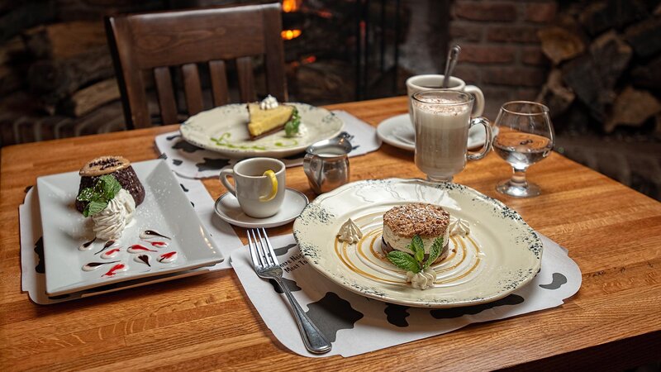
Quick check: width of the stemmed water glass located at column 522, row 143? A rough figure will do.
My estimate is 0.07 metres.

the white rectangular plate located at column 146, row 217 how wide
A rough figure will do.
I'd put it at 0.18 metres.

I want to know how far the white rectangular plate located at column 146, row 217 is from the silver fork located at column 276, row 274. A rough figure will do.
I'd say 0.21 metres.

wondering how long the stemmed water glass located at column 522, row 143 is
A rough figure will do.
Approximately 0.12 metres.

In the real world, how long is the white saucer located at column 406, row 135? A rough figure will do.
Somewhere around 0.17 metres.

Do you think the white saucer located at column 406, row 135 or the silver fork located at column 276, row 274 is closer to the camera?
The silver fork, it seems.

